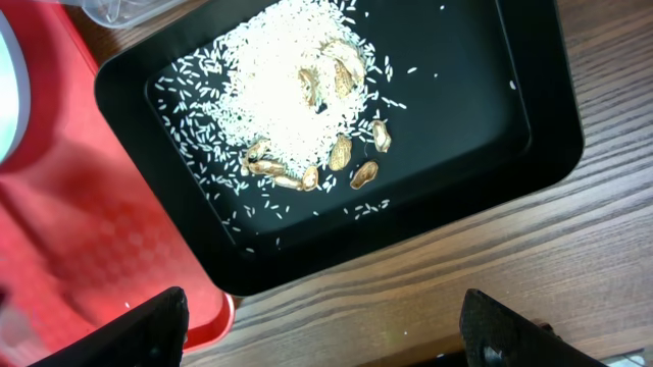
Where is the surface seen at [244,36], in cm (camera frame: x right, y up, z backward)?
(-5.3, 9.9, -22.3)

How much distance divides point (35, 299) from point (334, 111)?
33.1 cm

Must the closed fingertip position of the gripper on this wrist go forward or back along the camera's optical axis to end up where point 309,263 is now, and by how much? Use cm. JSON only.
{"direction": "forward", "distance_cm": 15.9}

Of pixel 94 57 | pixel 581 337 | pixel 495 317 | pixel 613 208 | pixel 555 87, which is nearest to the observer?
pixel 495 317

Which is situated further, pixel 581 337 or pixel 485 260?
pixel 581 337

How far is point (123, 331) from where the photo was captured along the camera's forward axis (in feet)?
0.22

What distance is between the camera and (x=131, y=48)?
0.633ft

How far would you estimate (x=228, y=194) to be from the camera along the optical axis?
0.26 metres

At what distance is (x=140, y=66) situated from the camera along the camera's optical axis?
21.9cm

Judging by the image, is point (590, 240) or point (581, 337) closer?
point (590, 240)

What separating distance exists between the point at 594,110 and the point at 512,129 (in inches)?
2.21

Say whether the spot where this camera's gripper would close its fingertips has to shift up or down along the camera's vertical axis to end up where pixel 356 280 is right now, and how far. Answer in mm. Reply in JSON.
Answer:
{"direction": "down", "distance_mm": 50}

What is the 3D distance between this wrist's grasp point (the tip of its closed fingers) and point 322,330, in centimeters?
23.5

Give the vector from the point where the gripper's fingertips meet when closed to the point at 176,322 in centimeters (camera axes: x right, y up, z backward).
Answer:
(-3.9, -0.2, 0.8)

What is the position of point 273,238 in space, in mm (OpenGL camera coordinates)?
(-41, -46, -274)

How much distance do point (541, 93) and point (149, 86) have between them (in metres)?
0.27

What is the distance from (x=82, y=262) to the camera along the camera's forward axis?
29.2cm

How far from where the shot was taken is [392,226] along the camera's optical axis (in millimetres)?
248

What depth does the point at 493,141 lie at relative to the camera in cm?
23.9

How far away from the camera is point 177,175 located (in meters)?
0.25

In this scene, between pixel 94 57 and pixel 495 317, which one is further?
pixel 94 57

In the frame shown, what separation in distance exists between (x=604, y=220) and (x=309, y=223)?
0.761 feet

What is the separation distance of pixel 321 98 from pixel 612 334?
1.078ft

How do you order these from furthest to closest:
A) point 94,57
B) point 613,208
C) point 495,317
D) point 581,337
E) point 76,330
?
point 76,330 > point 581,337 > point 613,208 > point 94,57 > point 495,317

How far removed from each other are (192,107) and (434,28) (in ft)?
0.58

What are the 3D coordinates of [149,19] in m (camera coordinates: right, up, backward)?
(-0.118, 0.111, -0.223)

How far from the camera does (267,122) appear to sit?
0.24 metres
